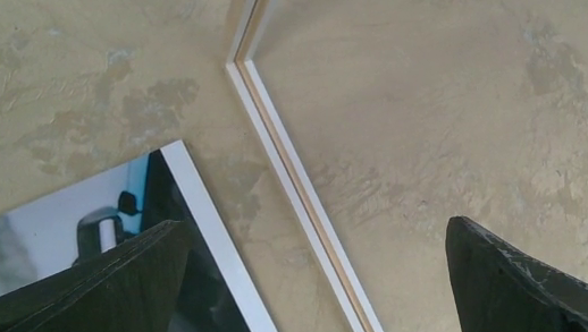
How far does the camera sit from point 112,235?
0.358m

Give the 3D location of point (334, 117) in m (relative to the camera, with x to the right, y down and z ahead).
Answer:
(0.036, -0.043, 0.422)

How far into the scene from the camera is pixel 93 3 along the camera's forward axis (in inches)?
15.36

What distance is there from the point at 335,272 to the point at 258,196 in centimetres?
8.7

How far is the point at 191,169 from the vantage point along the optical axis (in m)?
0.378

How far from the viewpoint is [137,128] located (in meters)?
0.380

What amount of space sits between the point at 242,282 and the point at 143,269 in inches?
10.25

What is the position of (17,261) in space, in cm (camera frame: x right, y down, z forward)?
(-18.0, 6.2, 34.0)

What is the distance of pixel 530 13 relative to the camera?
50.4 centimetres

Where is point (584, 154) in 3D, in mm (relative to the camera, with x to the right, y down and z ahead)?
(306, -12, 485)

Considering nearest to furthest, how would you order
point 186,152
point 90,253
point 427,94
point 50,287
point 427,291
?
point 50,287, point 90,253, point 186,152, point 427,291, point 427,94

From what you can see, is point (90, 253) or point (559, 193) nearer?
point (90, 253)

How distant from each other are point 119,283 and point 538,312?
0.268 ft

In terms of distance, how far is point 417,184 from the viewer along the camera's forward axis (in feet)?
1.408

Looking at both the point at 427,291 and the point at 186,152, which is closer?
the point at 186,152

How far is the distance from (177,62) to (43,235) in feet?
0.518

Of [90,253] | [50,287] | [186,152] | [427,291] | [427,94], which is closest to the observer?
[50,287]

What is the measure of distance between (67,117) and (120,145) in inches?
1.65

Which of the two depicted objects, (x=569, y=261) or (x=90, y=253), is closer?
(x=90, y=253)

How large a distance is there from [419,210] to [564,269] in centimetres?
16.5

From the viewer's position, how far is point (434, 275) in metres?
0.416

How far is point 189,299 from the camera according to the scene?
36.1 centimetres

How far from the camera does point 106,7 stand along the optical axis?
392mm
